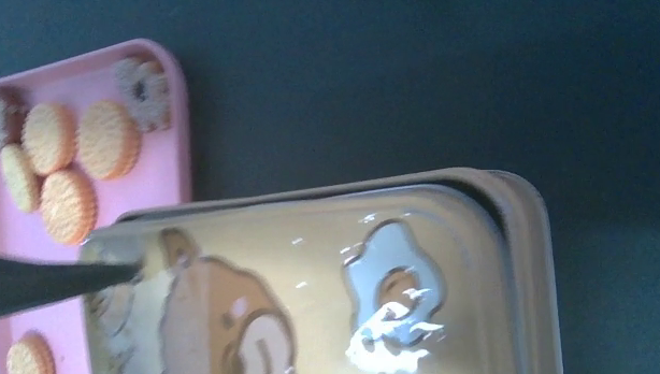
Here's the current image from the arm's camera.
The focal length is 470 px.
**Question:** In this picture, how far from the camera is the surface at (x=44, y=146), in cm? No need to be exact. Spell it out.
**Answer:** Thirty-two centimetres.

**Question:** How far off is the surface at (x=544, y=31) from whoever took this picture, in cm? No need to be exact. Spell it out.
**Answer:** Sixteen centimetres.

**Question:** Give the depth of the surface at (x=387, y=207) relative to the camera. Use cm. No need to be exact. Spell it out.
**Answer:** Eleven centimetres.

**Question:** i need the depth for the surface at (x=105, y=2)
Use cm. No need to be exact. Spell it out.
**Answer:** Thirty centimetres.

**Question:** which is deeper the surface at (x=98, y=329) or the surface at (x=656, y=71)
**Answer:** The surface at (x=98, y=329).

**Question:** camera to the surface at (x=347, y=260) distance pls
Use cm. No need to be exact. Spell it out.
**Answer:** Twelve centimetres.

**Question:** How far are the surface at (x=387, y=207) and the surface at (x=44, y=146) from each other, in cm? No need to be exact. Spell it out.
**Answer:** Twenty-nine centimetres.

